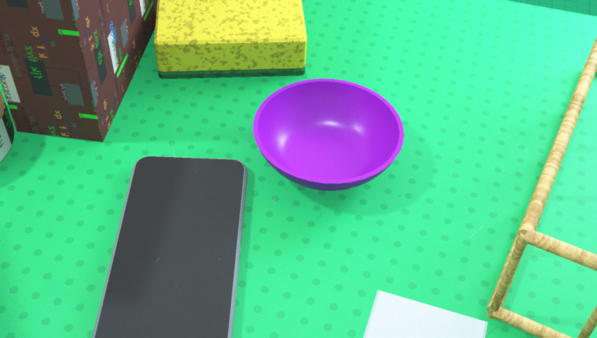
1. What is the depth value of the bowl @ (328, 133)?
51 cm.
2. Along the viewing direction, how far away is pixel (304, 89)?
51 cm.
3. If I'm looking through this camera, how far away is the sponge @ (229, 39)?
53 cm.
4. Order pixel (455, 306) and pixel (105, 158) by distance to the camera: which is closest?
Pixel (455, 306).
